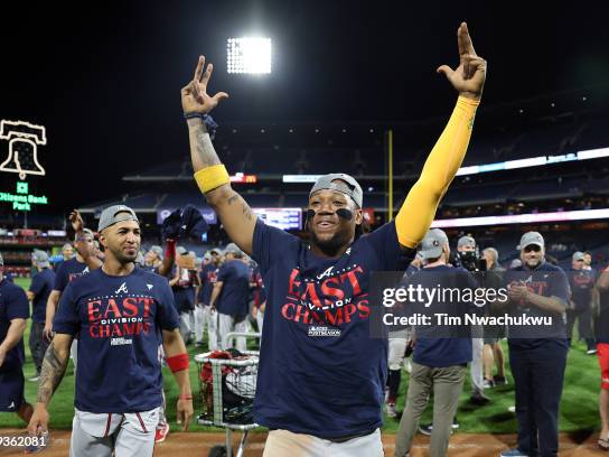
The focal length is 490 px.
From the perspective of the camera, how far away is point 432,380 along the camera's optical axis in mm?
4866

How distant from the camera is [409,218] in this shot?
2126mm

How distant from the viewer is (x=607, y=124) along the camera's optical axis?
131 feet

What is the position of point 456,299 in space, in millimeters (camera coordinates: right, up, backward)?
(1548, -725, -4978)

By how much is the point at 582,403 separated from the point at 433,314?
4118 mm

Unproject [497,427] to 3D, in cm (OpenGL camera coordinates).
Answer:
(248, -255, -625)

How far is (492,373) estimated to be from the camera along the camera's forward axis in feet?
28.1

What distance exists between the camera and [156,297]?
11.7 ft

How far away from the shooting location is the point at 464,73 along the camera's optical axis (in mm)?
2204

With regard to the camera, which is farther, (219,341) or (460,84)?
(219,341)

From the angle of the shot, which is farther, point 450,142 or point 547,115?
point 547,115

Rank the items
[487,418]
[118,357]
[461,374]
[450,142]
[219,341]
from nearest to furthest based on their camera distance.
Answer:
[450,142] < [118,357] < [461,374] < [487,418] < [219,341]

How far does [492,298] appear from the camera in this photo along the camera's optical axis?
18.1 feet

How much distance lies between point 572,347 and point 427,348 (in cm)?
924

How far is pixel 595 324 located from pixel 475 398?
211 centimetres

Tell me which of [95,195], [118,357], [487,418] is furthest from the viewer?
[95,195]

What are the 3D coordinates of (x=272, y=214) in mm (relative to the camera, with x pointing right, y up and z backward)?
(-2581, 1135, -39550)

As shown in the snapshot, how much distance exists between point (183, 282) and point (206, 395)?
5.74 meters

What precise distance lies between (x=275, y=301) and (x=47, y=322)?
19.8ft

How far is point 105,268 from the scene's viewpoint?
3557 millimetres

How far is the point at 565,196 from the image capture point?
38.4 m

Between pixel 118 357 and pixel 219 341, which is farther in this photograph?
pixel 219 341

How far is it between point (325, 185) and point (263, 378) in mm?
950
